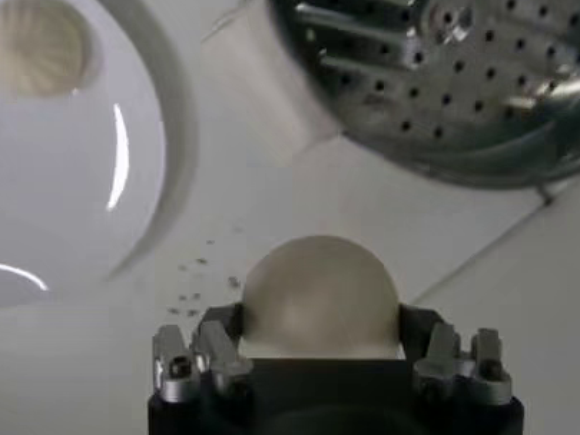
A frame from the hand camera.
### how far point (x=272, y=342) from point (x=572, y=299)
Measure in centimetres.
About 50.2 cm, straight-line.

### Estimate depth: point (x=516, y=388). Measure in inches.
Roughly 24.2 in.

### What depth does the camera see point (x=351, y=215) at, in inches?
Maybe 19.7 in.

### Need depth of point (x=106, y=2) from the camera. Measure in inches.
Around 15.9 in.

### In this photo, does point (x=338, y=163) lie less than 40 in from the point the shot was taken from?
Yes.

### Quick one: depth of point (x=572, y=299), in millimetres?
I'd say 579 mm.

